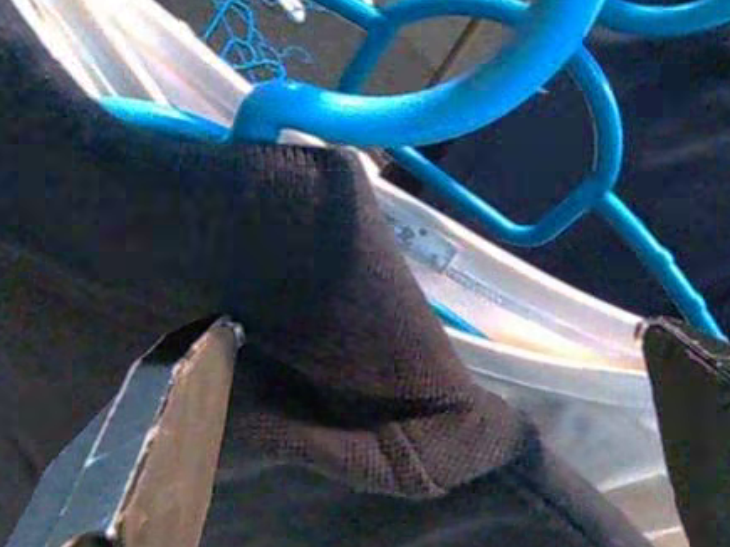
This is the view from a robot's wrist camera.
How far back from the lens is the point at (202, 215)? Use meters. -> Looks like 0.099 meters.
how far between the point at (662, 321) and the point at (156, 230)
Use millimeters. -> Straight line: 77 millimeters.
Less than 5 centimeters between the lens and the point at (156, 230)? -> no
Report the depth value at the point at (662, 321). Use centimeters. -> It's about 10.2 centimeters away.
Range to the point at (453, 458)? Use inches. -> Maybe 4.0 inches.
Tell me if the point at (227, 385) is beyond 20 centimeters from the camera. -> no
